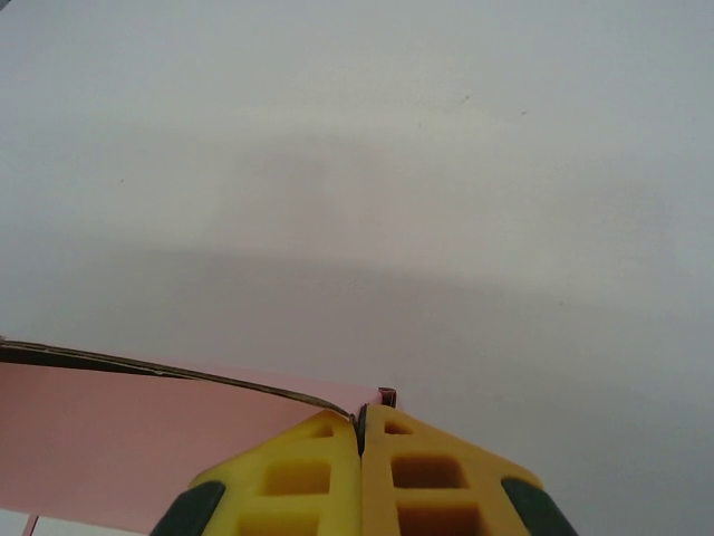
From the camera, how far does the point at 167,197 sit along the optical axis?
301mm

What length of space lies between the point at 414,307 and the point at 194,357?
123mm

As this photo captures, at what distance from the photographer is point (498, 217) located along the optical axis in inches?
9.92

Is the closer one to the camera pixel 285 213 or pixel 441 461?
pixel 441 461

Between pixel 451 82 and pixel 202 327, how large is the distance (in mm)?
239

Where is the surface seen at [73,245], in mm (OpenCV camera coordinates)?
(-194, -15, 293)

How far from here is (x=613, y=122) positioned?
0.274 metres

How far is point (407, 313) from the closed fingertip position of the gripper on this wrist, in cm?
14.0

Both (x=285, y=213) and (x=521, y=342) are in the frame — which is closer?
(x=521, y=342)

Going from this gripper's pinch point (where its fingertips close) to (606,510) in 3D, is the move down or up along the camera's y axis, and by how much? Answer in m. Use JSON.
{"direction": "down", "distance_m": 0.063}

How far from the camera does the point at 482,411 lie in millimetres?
201

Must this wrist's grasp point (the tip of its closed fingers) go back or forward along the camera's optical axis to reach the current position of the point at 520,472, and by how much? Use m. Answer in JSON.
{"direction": "back", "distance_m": 0.028}

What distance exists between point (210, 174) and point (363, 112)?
0.117 m

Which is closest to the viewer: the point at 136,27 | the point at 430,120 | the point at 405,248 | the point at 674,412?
the point at 674,412

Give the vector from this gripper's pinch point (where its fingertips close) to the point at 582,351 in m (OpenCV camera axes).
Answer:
(0.106, 0.004, 0.114)

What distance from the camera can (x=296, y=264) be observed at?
25.7 cm

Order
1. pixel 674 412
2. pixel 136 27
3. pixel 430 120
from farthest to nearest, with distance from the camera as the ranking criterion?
1. pixel 136 27
2. pixel 430 120
3. pixel 674 412

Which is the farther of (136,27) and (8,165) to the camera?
(136,27)

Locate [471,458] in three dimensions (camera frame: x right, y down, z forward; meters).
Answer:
(0.018, 0.031, 0.070)

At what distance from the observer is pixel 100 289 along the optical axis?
27.0 cm

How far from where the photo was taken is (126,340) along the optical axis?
24.9 cm

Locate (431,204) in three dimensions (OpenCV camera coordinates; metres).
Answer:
(0.043, -0.038, 0.264)

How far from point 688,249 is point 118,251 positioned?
33.4 centimetres

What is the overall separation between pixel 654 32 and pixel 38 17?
585 millimetres

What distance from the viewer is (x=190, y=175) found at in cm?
30.8

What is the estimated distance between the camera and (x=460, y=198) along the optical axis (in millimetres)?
263

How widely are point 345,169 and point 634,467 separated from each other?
222mm
